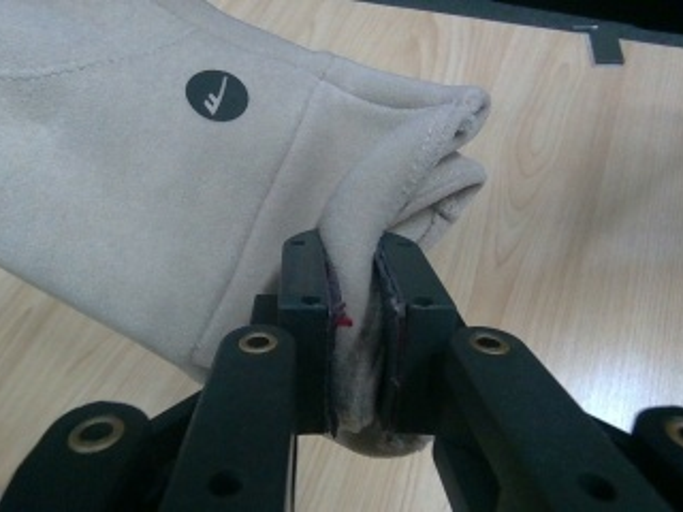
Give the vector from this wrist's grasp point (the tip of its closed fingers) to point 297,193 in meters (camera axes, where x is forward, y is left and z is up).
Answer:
(0.012, 0.012, 0.025)

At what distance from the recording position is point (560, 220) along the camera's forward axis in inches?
12.36

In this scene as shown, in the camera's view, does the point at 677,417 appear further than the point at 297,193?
No

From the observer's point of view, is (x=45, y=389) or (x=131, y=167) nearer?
(x=131, y=167)

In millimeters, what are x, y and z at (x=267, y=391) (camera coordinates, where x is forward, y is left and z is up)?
(60, 10, -18)

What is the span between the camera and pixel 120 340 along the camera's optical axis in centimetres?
29.0

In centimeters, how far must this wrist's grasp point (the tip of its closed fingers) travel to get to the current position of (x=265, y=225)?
2.8

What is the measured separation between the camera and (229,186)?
4.97 inches

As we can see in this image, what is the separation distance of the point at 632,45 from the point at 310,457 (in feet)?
1.305

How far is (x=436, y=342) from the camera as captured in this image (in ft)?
0.254

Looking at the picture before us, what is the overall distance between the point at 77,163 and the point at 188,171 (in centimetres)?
3.1

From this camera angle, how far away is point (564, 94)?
369mm

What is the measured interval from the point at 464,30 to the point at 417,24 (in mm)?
42

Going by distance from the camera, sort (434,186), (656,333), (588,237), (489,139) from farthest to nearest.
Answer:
(489,139)
(588,237)
(656,333)
(434,186)

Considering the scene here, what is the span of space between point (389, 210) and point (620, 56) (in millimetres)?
376

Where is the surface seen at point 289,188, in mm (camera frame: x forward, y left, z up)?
(126, 15, 18)

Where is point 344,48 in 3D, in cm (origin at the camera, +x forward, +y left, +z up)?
(41.9, -0.2, 18.8)

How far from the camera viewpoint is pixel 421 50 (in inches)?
16.09

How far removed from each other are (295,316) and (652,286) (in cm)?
28.4

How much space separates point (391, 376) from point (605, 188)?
30.2 cm

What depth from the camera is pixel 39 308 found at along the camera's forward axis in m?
0.306

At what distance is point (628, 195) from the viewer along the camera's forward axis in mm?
320

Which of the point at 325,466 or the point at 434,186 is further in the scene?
the point at 325,466

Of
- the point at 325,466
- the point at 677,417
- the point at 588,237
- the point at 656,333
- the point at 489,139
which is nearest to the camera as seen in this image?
the point at 677,417

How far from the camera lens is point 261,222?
0.123 meters

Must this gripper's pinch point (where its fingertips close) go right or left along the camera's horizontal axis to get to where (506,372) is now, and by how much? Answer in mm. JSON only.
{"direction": "right", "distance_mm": 23}

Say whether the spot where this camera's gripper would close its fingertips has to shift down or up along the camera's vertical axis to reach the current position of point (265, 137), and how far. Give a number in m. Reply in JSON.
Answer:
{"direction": "up", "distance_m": 0.042}
